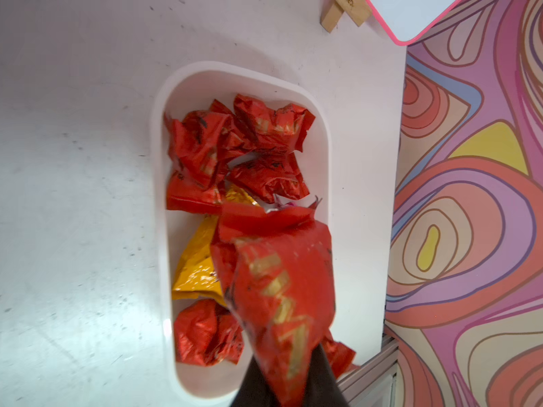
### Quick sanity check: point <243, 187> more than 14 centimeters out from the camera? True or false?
True.

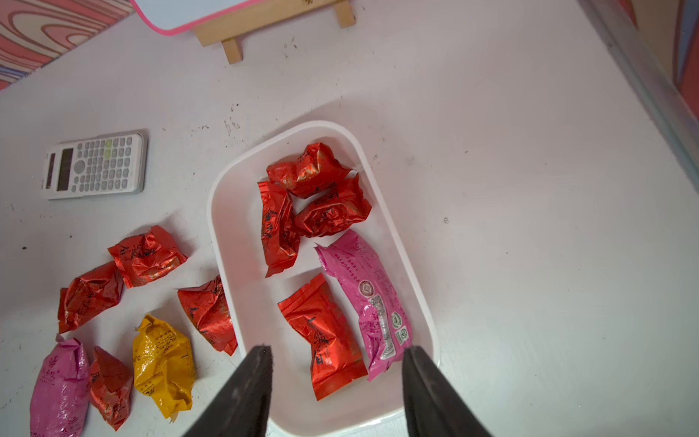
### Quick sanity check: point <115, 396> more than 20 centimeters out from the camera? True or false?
True.

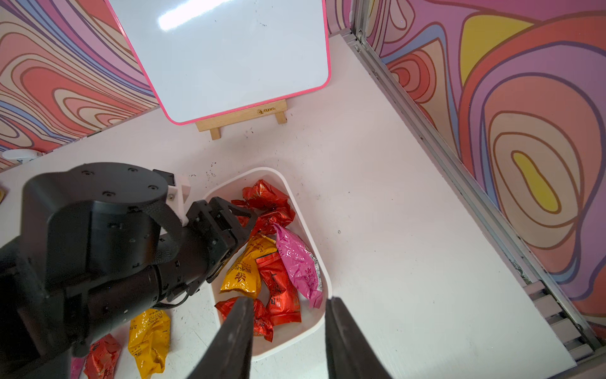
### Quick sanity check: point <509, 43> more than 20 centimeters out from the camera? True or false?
True.

